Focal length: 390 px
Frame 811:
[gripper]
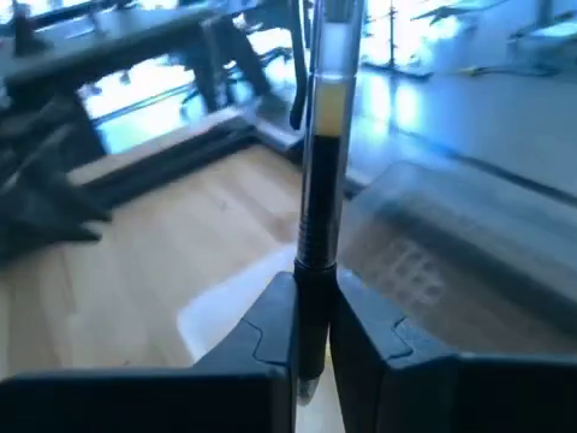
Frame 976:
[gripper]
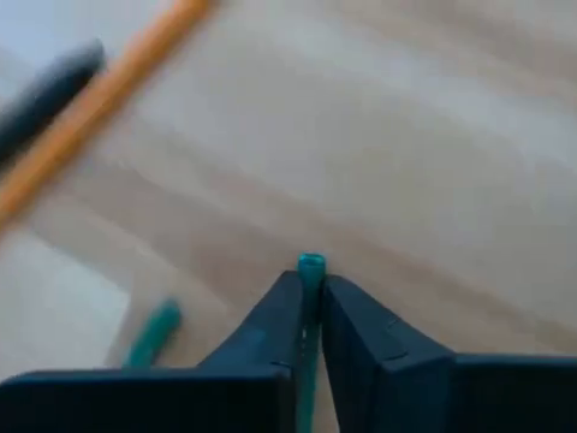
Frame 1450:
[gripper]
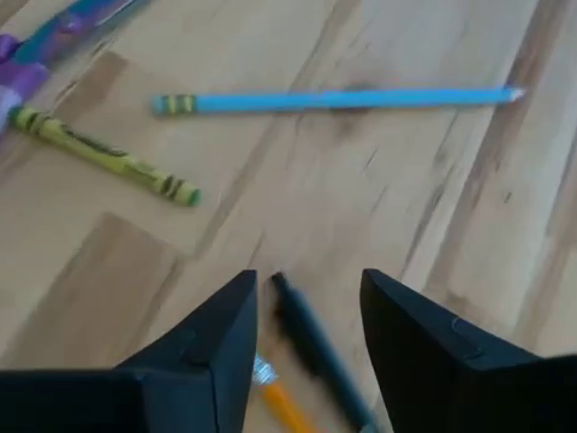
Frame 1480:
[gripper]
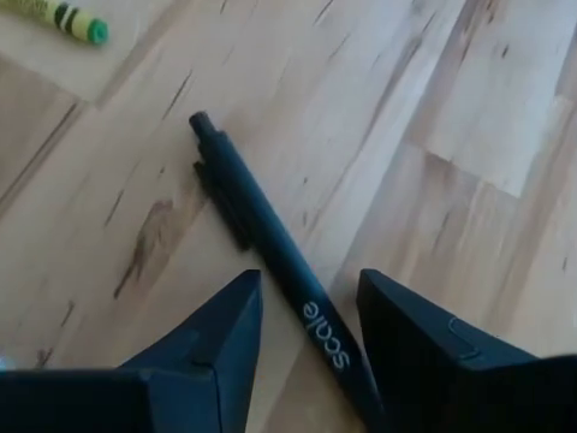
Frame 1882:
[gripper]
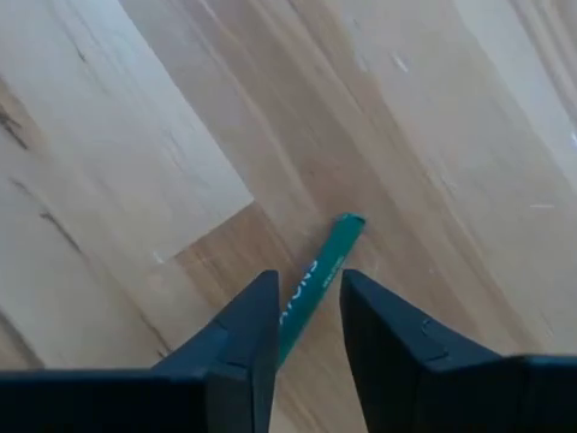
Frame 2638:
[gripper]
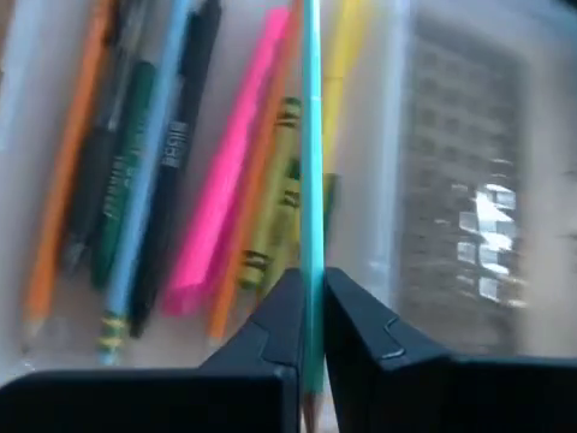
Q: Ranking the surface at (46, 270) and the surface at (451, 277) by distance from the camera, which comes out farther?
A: The surface at (451, 277)
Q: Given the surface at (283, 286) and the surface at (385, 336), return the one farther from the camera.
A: The surface at (283, 286)
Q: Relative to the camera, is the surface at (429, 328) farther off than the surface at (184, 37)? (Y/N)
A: Y
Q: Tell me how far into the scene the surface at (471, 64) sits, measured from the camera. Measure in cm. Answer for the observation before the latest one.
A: 13.0 cm
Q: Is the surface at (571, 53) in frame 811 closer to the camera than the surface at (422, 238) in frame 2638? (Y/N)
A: N
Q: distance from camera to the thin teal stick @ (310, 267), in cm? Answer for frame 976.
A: 10.4 cm
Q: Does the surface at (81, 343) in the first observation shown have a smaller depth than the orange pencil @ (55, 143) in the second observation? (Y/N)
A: N
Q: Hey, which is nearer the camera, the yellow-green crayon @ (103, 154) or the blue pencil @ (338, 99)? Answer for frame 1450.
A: The yellow-green crayon
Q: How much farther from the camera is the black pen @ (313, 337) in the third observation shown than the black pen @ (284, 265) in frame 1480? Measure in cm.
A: 5.2 cm
